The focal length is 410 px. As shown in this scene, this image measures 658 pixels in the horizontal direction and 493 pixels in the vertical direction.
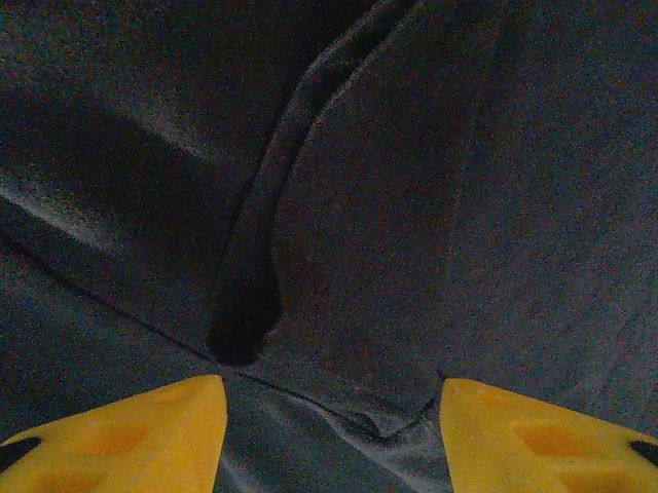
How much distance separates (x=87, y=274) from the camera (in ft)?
0.36

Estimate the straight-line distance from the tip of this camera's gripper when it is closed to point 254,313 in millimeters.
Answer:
47

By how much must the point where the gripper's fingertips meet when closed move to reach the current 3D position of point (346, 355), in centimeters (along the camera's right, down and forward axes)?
(0.6, 0.4, 5.3)

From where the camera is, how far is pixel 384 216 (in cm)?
13.4

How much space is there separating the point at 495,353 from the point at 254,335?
0.374ft

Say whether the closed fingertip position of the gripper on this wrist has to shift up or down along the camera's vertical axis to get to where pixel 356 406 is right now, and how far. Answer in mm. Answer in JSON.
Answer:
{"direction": "down", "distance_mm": 27}

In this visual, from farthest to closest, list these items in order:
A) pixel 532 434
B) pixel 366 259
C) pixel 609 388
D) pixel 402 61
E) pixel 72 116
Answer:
pixel 609 388, pixel 366 259, pixel 402 61, pixel 72 116, pixel 532 434

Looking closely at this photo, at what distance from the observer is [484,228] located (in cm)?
15.2

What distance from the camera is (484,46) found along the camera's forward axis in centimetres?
12.3

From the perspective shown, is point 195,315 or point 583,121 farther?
point 583,121

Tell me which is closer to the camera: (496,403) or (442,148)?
(496,403)

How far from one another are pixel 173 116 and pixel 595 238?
0.18 m

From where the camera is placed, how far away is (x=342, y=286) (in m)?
0.14

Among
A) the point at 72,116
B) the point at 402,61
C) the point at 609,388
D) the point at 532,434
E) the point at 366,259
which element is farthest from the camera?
the point at 609,388

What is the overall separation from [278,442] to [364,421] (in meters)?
0.04

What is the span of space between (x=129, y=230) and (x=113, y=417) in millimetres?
53

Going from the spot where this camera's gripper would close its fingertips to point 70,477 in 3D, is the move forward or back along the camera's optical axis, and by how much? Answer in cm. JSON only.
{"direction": "back", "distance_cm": 3.4}

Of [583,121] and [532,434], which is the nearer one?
[532,434]

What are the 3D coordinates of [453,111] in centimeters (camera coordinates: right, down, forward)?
(4.0, -4.3, 12.8)

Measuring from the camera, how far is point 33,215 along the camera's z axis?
0.10 metres

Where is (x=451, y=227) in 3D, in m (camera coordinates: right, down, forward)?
(0.045, -0.008, 0.146)

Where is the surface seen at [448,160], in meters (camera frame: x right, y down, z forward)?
(0.040, -0.029, 0.134)

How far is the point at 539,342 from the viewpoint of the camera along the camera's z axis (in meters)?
0.20

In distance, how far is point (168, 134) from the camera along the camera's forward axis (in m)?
0.10

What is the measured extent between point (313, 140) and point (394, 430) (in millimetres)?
123

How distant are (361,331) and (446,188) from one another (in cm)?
5.8

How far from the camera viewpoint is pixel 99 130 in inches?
3.80
